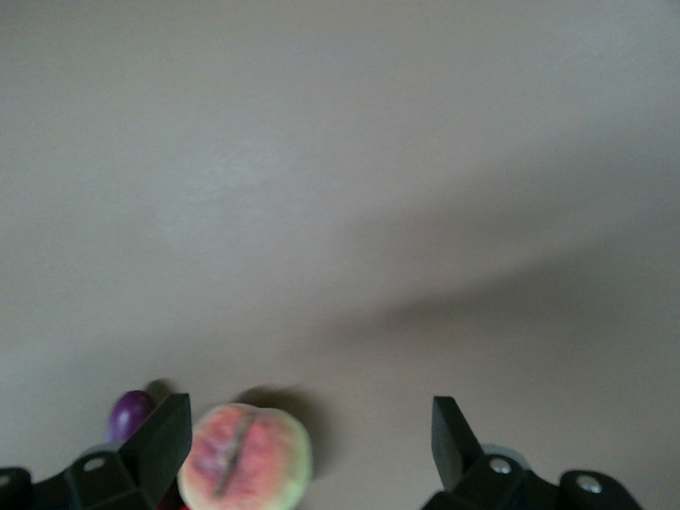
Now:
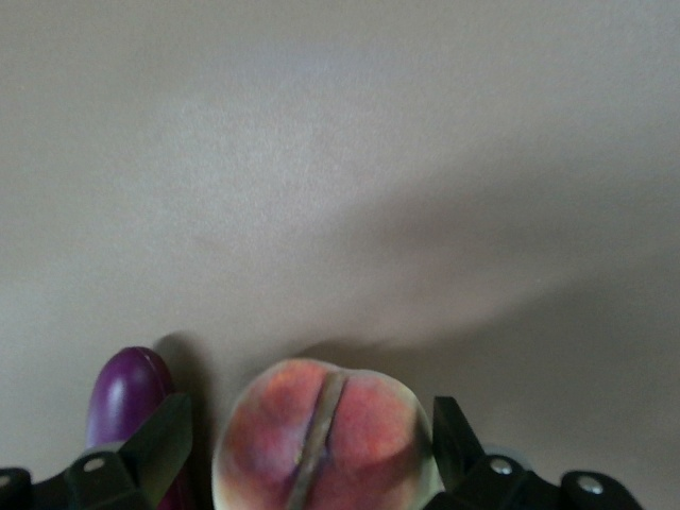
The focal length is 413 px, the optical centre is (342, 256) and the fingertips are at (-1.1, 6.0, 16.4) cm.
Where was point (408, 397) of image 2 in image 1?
[291, 432]
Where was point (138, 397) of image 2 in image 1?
[138, 420]
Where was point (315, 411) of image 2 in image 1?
[235, 438]
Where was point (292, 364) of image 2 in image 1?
[226, 409]
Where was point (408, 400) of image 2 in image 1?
[290, 434]
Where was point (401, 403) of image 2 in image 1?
[285, 436]
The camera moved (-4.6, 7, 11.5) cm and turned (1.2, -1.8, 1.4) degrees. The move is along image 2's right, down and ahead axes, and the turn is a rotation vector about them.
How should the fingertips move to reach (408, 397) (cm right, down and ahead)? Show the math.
Match in image 1: (291, 432)
Lens distortion: small
Corrected for the turn = (291, 432) rotated by (-1.2, 1.8, -1.4) degrees = (308, 443)
Shift in x = 308 - 408 = -100 px
Pixels from centre = 308 - 342 = -34 px
Depth = (focal length × move right - pixels from centre × move ahead) / shift = (413 × (-4.6) - (-34) × 11.5) / (-100) = (-1899.8 - (-391)) / (-100) = -1508.8 / (-100) = 15.1 cm
Right of the camera = (x - centre x) × depth / focal length = (408 - 342) × 15.1 / 413 = 2.4 cm
Down from the camera = (y - centre y) × depth / focal length = (397 - 256) × 15.1 / 413 = 5.2 cm
From the fingertips = (right, down, depth) - fingertips = (2.4, 5.2, 15.1) - (-1.1, 6.0, 16.4) = (3.5, -0.8, -1.3) cm
Would the fingertips close on that exact spot? maybe
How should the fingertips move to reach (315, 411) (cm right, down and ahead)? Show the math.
Match in image 1: (235, 438)
Lens distortion: small
Corrected for the turn = (235, 438) rotated by (-1.2, 1.8, -1.4) degrees = (252, 449)
Shift in x = 252 - 315 = -63 px
Pixels from centre = 252 - 342 = -90 px
Depth = (focal length × move right - pixels from centre × move ahead) / shift = (413 × (-4.6) - (-90) × 11.5) / (-63) = (-1899.8 - (-1035)) / (-63) = -864.8 / (-63) = 13.7 cm
Right of the camera = (x - centre x) × depth / focal length = (315 - 342) × 13.7 / 413 = -0.9 cm
Down from the camera = (y - centre y) × depth / focal length = (411 - 256) × 13.7 / 413 = 5.1 cm
From the fingertips = (right, down, depth) - fingertips = (-0.9, 5.1, 13.7) - (-1.1, 6.0, 16.4) = (0.2, -0.9, -2.7) cm
Would the fingertips close on that exact spot? maybe
